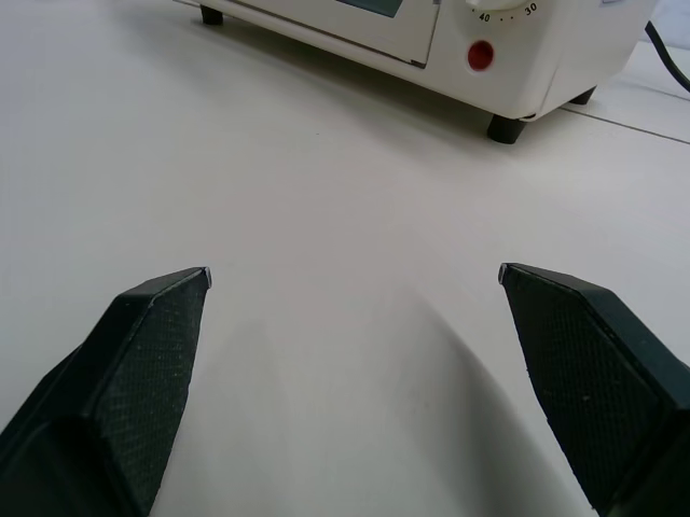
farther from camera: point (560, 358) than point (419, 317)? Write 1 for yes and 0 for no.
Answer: 0
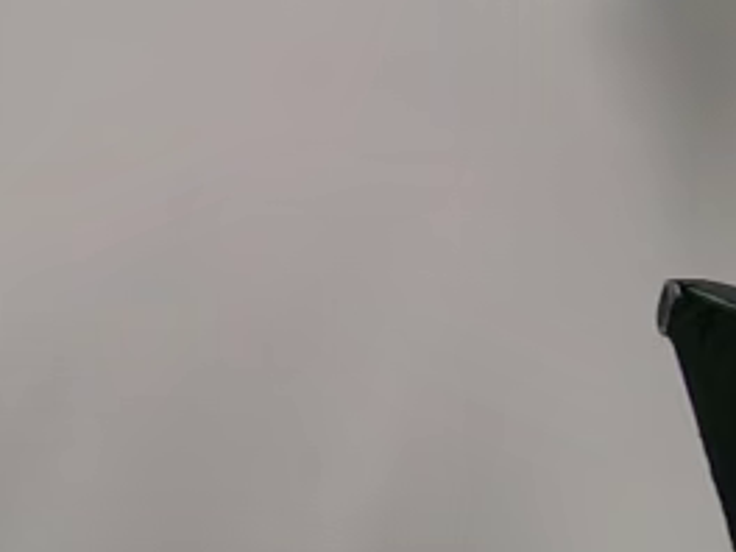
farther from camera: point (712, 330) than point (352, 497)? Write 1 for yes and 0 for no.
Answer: 0
